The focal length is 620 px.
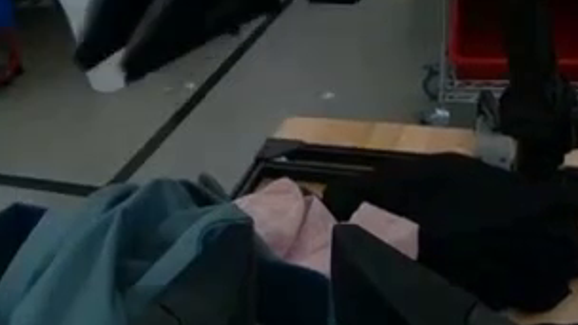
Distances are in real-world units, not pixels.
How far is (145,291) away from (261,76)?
2.976 metres

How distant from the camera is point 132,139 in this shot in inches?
106.88

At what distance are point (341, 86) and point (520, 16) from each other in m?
2.385

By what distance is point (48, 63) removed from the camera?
3.610 metres

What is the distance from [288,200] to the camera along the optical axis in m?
0.724

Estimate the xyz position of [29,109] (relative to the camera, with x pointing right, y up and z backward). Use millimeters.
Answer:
(-1345, 275, -3073)

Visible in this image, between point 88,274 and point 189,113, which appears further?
point 189,113

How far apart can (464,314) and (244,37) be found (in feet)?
12.260

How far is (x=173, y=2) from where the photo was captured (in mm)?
257

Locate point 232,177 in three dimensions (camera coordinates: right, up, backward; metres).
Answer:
(-0.221, -0.057, -2.358)

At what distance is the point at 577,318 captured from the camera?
0.641 metres

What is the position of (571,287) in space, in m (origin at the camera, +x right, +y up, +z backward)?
(0.296, -0.132, -0.677)

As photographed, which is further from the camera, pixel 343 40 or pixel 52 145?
pixel 343 40

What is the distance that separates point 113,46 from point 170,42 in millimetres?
41

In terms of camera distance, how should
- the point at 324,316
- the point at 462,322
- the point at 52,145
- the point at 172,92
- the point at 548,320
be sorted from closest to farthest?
the point at 462,322
the point at 324,316
the point at 548,320
the point at 52,145
the point at 172,92

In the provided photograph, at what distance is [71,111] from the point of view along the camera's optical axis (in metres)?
3.032

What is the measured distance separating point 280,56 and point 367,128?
2.438 m

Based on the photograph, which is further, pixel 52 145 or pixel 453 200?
pixel 52 145

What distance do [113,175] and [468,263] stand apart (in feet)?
6.582

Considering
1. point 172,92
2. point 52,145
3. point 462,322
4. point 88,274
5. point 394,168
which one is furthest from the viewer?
point 172,92

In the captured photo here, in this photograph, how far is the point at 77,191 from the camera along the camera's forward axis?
2367 millimetres

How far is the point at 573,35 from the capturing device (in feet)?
7.006

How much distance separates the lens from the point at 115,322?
9.13 inches
